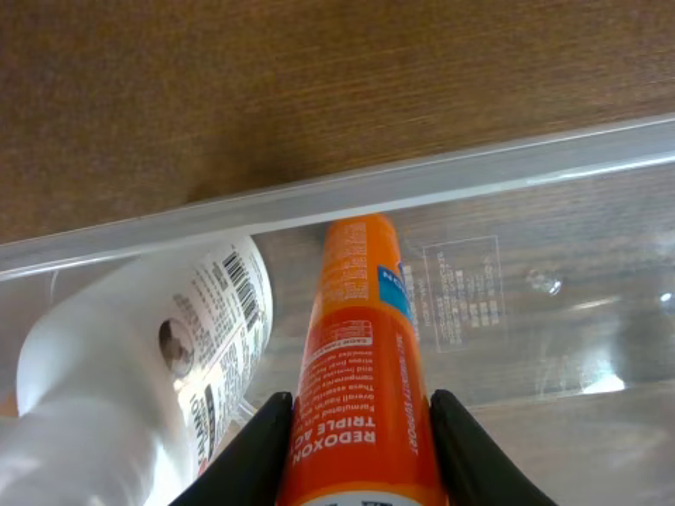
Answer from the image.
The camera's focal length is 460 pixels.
### What distance separates the spot at (62, 187) from the camera?
Options: 0.098 meters | 0.374 meters | 0.730 meters | 0.191 meters
0.191 meters

### What distance separates the spot at (141, 34) from the camera?
Options: 0.528 meters | 0.170 meters | 0.300 meters
0.170 meters

### What distance separates the spot at (248, 163) from the camera?
Options: 0.077 meters | 0.180 meters | 0.118 meters | 0.276 meters
0.180 meters

### What distance separates the spot at (349, 128) from the camera?
Options: 0.272 meters | 0.172 meters
0.172 meters

### What distance separates the spot at (234, 138) from the camera?
Options: 0.178 meters | 0.083 meters | 0.057 meters | 0.121 meters
0.178 meters

### What distance separates the spot at (120, 204) from the camera?
Options: 0.191 meters | 0.109 meters
0.191 meters

### How far is the spot at (27, 236) from where the picture was taken?
Options: 0.201 meters | 0.435 meters | 0.944 meters
0.201 meters

### how far is the spot at (120, 204) from the spot at (141, 34) in real life
Options: 0.017 meters | 0.066 meters | 0.033 meters
0.066 meters

